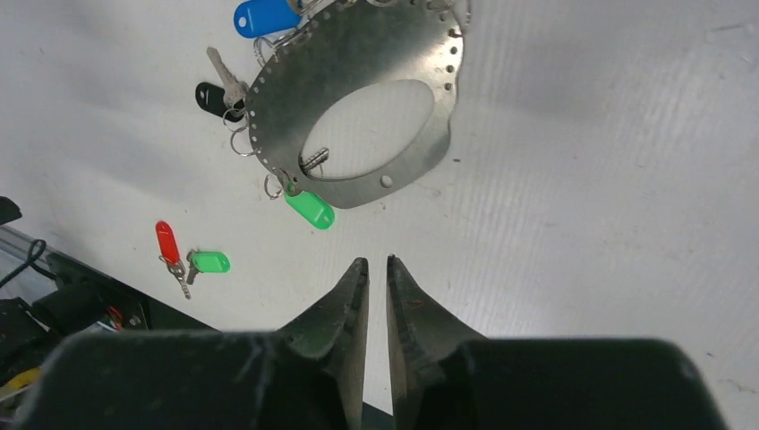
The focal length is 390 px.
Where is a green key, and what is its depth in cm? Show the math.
Location: (307, 202)
Edges: (297, 195), (331, 224)
Apparent size = √((331 - 297)² + (224 - 195)²) = 45 px
Actual size ≈ 3.5 cm
Depth = focal length × actual size / apparent size = 390 × 3.5 / 45 = 30.3 cm
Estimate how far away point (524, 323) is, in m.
0.27
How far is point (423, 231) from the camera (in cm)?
26.9
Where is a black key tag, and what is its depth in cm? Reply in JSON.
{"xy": [209, 93], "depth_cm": 29.7}
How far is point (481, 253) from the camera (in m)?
0.26
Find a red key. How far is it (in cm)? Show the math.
Location: (166, 242)
Edges: (161, 220), (173, 264)
Apparent size = √((173 - 161)² + (264 - 220)²) = 46 px
Actual size ≈ 5.0 cm
Depth = focal length × actual size / apparent size = 390 × 5.0 / 46 = 42.4 cm
